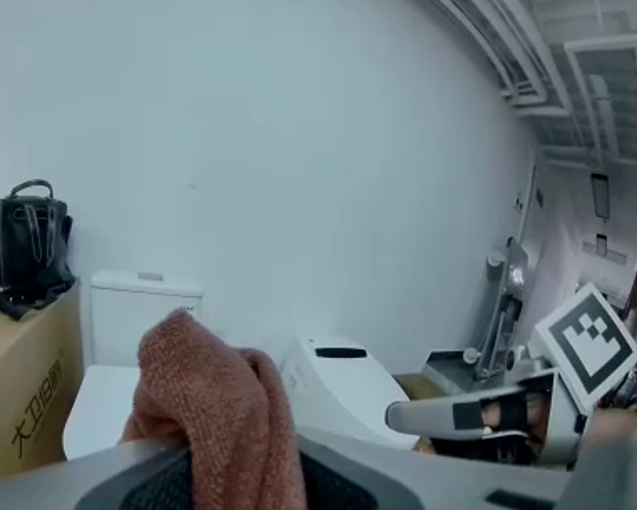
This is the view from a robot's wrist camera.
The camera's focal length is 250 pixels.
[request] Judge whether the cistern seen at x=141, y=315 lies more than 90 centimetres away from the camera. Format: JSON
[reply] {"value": false}
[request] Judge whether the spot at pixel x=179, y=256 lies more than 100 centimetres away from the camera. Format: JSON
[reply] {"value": false}
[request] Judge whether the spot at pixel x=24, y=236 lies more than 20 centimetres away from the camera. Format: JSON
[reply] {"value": true}
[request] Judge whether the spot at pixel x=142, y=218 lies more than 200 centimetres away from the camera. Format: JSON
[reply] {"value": false}
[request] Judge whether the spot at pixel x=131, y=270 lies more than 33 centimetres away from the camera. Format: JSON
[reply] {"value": true}
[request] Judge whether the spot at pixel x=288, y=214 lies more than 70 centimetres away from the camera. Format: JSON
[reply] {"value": true}
